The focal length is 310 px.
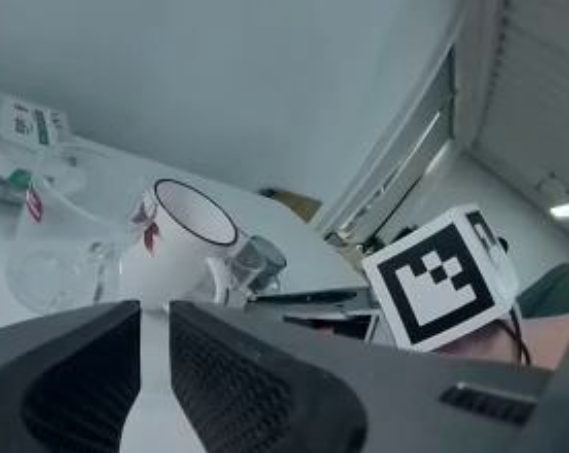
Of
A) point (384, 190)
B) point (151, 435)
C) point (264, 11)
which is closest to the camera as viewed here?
point (151, 435)

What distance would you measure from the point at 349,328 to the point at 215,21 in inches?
24.04

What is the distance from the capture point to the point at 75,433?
0.199 feet

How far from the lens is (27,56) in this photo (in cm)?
32.2

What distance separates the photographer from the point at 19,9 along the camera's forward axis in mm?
265

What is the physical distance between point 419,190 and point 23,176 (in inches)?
197.64

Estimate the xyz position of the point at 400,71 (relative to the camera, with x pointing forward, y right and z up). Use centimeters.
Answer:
(145.1, 60.0, 69.7)

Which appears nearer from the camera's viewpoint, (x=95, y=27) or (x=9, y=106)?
(x=9, y=106)

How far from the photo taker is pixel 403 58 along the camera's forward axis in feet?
4.549

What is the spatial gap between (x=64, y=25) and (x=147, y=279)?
1.461ft

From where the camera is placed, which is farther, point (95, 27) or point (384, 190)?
point (384, 190)

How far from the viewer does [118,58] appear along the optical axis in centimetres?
44.8

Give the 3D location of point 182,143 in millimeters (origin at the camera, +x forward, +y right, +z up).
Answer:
(716, -240, 202)

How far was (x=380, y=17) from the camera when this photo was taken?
1.021 m

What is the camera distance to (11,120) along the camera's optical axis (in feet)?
0.649

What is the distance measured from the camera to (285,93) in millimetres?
889

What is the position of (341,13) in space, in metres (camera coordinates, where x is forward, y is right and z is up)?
(0.845, 0.216, 0.612)

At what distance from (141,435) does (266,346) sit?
0.519 feet

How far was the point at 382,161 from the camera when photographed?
1863mm

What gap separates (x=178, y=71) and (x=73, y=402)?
646 millimetres

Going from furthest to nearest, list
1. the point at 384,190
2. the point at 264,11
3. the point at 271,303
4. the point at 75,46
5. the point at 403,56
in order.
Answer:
the point at 384,190 → the point at 403,56 → the point at 264,11 → the point at 75,46 → the point at 271,303

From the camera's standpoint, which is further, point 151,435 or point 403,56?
point 403,56

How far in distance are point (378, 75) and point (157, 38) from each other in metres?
1.058
